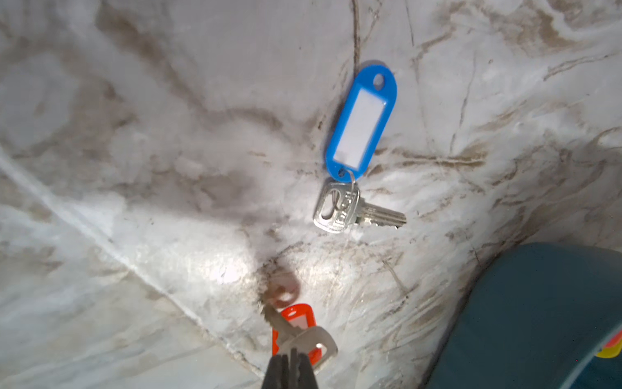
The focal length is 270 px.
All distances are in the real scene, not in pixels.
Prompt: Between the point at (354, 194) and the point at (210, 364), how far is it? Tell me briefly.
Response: Roughly 11.5 cm in a straight line.

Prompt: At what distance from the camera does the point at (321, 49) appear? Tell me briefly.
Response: 11.2 cm or so.

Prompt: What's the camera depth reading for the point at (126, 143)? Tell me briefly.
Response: Depth: 9.9 cm.

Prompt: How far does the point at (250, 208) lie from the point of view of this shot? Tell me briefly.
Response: Around 12.2 cm.

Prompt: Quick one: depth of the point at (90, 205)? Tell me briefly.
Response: Somewhere near 10.1 cm.

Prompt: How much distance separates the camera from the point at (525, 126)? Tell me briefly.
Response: Approximately 15.8 cm.

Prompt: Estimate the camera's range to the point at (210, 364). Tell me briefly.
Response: It's about 14.2 cm away.

